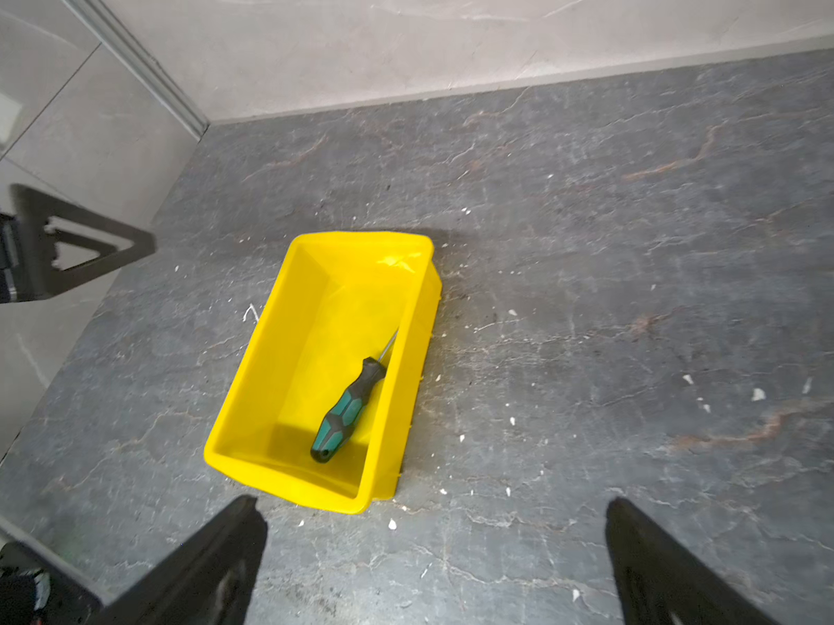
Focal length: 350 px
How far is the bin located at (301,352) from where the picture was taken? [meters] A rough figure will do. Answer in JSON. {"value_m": 0.43}
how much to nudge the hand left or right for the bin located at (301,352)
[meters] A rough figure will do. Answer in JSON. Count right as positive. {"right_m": -0.16}
